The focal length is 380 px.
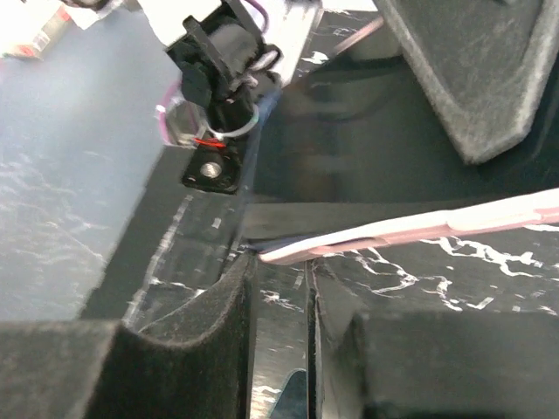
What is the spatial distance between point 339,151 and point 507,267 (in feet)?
0.984

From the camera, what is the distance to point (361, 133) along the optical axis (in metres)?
0.103

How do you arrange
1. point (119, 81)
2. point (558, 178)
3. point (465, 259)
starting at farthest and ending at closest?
1. point (119, 81)
2. point (465, 259)
3. point (558, 178)

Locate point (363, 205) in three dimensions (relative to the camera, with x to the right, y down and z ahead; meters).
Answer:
(0.021, -0.001, 0.093)

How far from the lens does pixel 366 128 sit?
0.102m

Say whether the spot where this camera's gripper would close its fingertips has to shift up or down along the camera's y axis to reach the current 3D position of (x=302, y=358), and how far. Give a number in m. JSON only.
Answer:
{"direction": "down", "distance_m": 0.107}

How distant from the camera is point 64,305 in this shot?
0.382 metres

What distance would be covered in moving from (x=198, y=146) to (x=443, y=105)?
40.9cm

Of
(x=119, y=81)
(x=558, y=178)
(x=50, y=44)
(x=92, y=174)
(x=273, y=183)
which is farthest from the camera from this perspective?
(x=50, y=44)

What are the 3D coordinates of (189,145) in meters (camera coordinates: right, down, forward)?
(-0.110, -0.079, 0.472)

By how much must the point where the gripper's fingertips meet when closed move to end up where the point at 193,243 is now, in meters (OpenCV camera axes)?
(-0.090, 0.017, 0.248)

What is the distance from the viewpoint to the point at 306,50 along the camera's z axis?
0.541 meters

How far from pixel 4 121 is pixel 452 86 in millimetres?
652

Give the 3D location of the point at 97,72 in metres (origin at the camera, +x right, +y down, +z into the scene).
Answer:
(-0.275, -0.209, 0.591)

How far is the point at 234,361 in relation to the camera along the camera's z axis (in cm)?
9.5

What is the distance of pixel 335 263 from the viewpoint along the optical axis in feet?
1.180

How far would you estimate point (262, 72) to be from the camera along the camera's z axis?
50.9cm

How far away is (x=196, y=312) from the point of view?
85 millimetres

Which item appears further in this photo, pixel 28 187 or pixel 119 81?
pixel 119 81

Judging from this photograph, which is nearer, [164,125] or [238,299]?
[238,299]

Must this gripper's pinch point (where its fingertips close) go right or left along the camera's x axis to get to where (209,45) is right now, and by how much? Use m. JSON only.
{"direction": "left", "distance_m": 0.065}

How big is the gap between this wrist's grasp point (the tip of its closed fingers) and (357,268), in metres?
0.218

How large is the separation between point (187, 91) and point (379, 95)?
33.0cm

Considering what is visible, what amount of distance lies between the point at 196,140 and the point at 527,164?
0.430 m

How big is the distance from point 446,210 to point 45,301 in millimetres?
420

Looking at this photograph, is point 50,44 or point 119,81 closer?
point 119,81

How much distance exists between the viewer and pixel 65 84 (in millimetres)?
587
